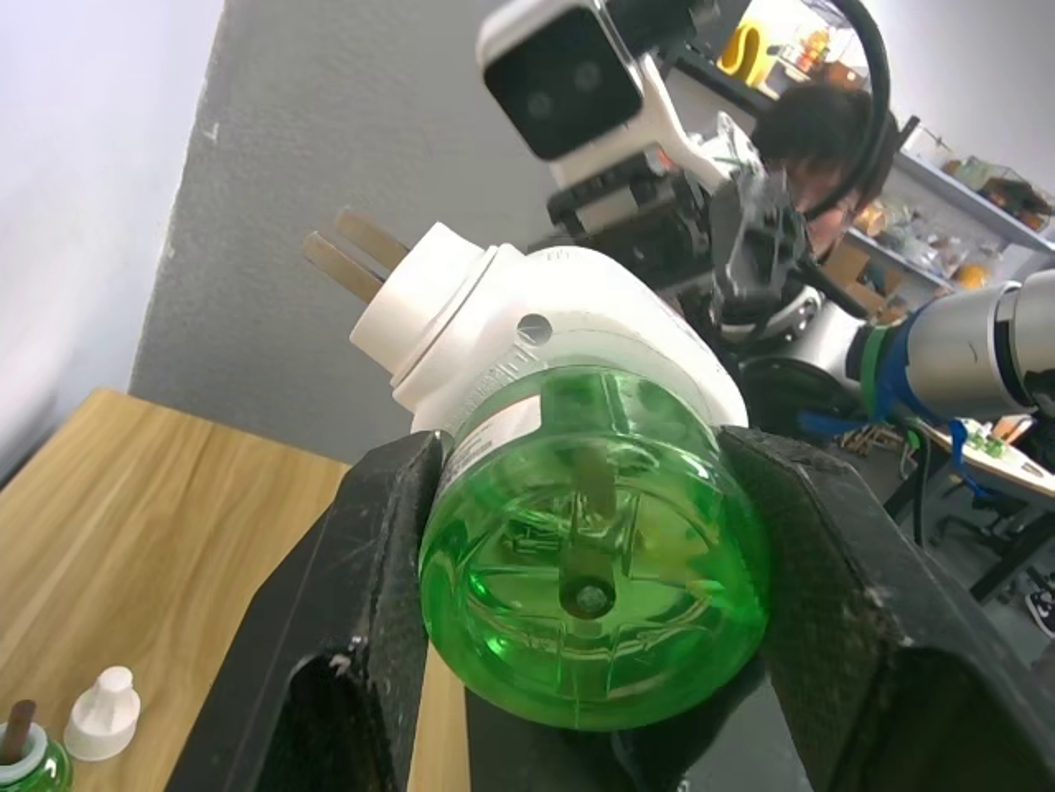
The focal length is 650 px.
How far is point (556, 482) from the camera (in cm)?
7.7
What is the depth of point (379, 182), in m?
0.620
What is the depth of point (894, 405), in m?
0.332
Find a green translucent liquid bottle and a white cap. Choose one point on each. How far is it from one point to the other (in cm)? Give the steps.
Green translucent liquid bottle: at (595, 553), depth ≈ 7.9 cm
White cap: at (104, 716), depth ≈ 26.3 cm
Gap in the image plane ≈ 21.1 cm
Depth gap = 26.3 - 7.9 = 18.4 cm
Distance = sqrt(gap in the image plane^2 + depth gap^2) = sqrt(21.1^2 + 18.4^2) = 28.0 cm
